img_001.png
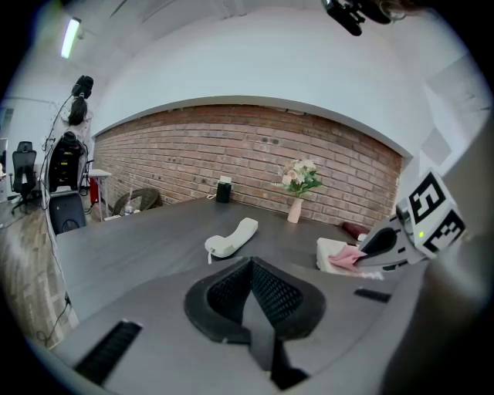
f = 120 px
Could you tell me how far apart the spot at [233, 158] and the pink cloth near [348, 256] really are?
About 30.6 inches.
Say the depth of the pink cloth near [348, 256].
Roughly 6.2 inches.
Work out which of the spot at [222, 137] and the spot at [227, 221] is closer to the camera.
Pretty sure it's the spot at [227, 221].
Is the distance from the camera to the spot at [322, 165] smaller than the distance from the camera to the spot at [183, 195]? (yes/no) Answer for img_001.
yes
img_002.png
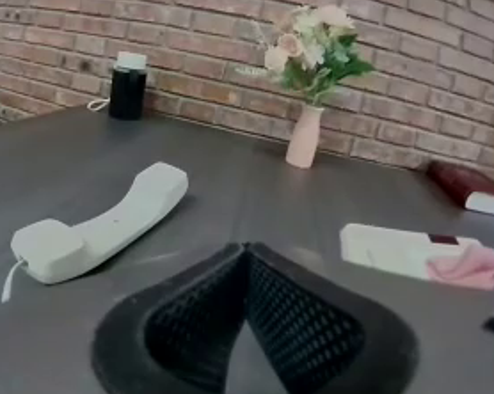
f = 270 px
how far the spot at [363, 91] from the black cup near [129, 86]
22.9 inches or so.
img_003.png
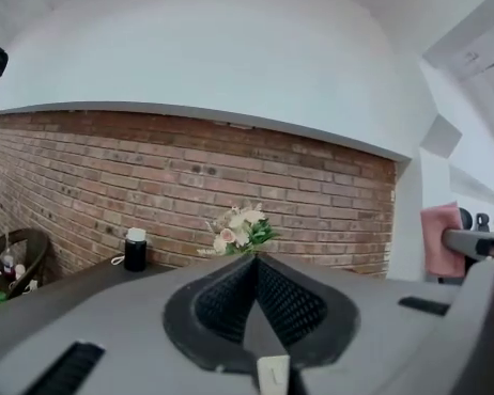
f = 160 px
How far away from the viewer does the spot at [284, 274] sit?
Maybe 3.2 inches.
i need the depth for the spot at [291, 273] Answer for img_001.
Estimated at 2.8 inches.
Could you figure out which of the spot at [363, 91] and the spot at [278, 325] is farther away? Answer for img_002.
The more distant is the spot at [363, 91].
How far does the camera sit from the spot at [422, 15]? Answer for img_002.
Around 20.0 inches.
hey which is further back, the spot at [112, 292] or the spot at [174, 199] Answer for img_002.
The spot at [174, 199] is deeper.
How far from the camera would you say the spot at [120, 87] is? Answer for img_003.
The depth is 20.9 inches.
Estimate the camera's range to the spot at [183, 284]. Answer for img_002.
About 3.3 inches.
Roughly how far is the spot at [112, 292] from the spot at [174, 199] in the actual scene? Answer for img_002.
Roughly 5.1 inches.
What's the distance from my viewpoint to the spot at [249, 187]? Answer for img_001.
The spot at [249, 187] sits about 30.5 inches away.
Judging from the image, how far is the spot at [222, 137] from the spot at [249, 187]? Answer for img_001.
Straight line: 16.5 inches.
